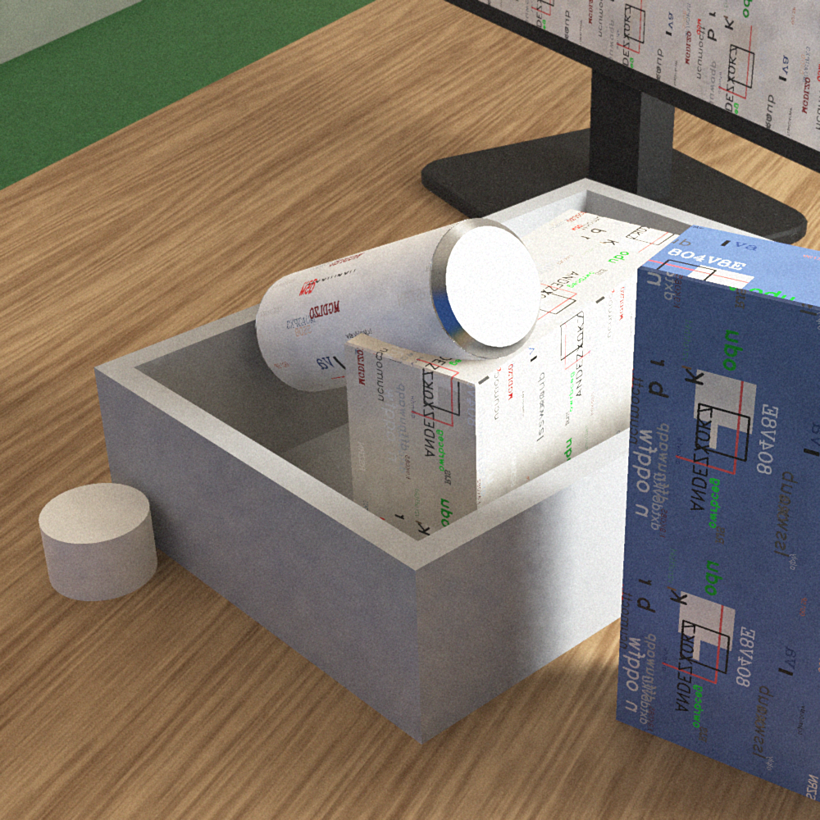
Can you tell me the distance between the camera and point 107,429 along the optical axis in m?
0.631

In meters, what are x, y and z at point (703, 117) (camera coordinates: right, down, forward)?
(0.163, -0.162, 0.827)

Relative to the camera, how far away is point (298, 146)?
1.068 meters

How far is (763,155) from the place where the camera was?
1.022m

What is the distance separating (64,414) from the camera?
0.738 m

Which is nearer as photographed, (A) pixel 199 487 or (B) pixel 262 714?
(B) pixel 262 714

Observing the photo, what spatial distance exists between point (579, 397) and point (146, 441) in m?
0.177

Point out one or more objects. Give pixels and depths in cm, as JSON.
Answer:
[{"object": "monitor", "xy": [644, 66], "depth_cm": 86.5}]

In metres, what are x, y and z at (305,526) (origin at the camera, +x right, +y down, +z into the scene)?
(-0.037, 0.042, 0.532)

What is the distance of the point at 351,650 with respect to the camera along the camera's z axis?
0.538 m

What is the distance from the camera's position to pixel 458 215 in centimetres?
94.6

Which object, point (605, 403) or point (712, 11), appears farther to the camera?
point (712, 11)

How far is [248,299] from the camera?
847 mm

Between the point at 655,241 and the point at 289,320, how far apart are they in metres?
0.164

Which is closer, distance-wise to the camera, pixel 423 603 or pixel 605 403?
pixel 423 603

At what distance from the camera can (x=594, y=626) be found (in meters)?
0.573

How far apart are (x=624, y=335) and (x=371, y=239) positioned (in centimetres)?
32.0

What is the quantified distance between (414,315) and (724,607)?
0.158 m
